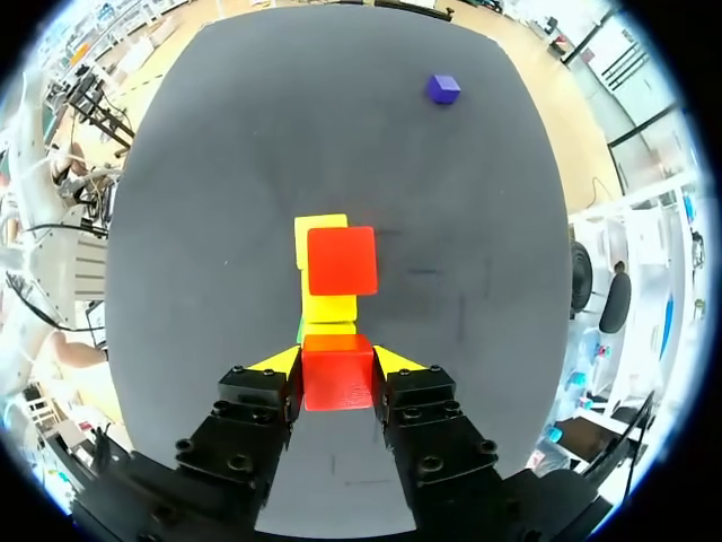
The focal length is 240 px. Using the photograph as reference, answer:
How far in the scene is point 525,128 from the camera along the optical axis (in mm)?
244

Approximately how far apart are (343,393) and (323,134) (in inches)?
9.53

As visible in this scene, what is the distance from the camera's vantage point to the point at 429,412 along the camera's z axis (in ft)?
0.202

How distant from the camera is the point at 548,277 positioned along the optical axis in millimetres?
226

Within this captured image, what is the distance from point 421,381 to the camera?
71 mm

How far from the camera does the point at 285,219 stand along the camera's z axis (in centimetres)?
22.3

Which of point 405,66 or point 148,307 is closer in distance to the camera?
point 148,307

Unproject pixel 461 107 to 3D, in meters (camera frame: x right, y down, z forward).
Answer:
(0.156, -0.209, 0.242)

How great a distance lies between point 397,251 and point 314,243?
13.5 centimetres

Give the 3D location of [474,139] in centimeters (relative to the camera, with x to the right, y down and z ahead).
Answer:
(16.1, -15.5, 23.8)

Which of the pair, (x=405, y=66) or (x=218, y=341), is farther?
(x=405, y=66)

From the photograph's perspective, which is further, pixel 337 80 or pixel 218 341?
pixel 337 80

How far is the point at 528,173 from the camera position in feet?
0.777

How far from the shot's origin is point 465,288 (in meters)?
0.223

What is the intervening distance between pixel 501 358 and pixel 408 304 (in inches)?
5.49

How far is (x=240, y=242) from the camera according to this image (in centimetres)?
22.0

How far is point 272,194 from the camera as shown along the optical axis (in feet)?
0.738

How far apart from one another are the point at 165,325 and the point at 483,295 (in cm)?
35.6

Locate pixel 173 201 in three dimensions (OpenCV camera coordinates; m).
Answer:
(-0.204, -0.073, 0.221)

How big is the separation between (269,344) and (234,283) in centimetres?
6.9

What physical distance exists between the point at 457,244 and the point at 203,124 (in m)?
0.339
